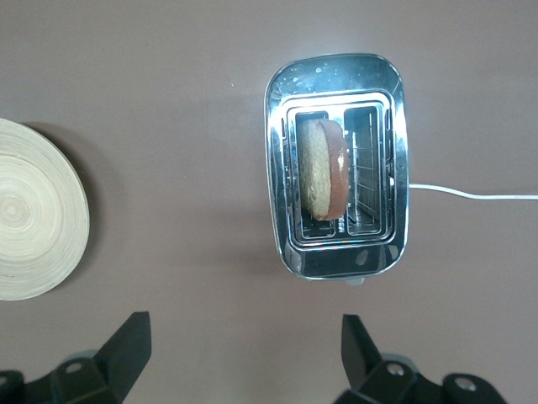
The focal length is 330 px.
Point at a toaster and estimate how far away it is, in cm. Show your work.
Position in the image: (277, 168)
Edges: (310, 58), (407, 238)
Apparent size = √((407 - 310)² + (238 - 58)²) = 204 px
Physical size ≈ 22.6 cm
Distance from the camera = focal length × physical size / apparent size = 330 × 22.6 / 204 = 36.6 cm
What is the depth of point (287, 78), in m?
0.34
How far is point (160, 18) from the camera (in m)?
0.51
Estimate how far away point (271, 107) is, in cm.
34.8
